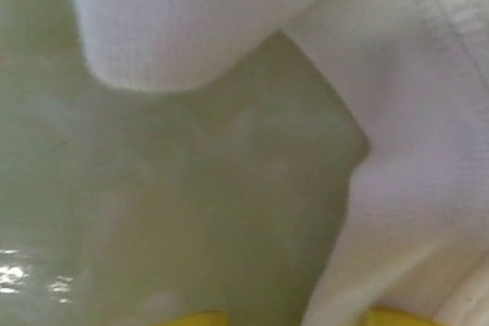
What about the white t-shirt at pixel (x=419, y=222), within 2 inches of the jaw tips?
Yes.

